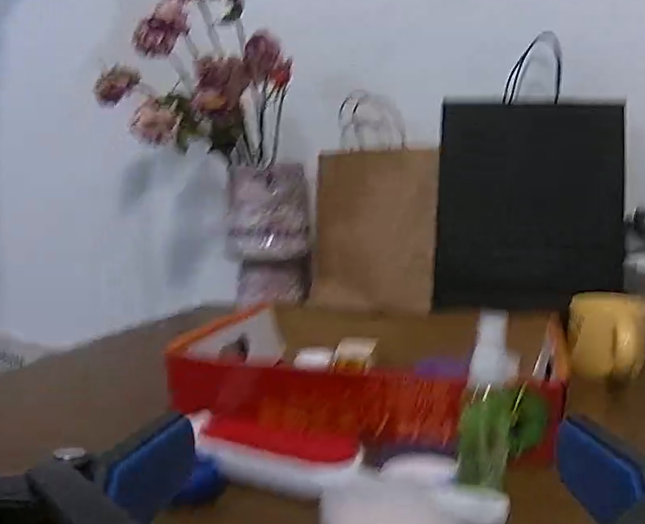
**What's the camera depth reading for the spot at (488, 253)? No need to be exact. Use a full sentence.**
The camera sees the spot at (488, 253) at a depth of 788 millimetres.

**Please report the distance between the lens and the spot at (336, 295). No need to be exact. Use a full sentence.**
From the viewpoint of this photo, the spot at (336, 295) is 931 millimetres away.

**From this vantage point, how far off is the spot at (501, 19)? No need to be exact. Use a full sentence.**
The range from the camera to the spot at (501, 19) is 845 millimetres.

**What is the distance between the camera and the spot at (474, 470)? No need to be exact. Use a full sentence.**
The range from the camera to the spot at (474, 470) is 365 millimetres.

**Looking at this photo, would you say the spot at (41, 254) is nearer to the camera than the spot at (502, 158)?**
no

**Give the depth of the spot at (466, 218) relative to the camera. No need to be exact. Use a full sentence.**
The spot at (466, 218) lies at roughly 799 millimetres from the camera.

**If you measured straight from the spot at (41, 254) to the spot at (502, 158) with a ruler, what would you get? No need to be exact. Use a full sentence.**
The direct distance between the spot at (41, 254) and the spot at (502, 158) works out to 1054 millimetres.

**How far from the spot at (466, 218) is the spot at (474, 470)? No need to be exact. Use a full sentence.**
The vector from the spot at (474, 470) to the spot at (466, 218) has a length of 484 millimetres.

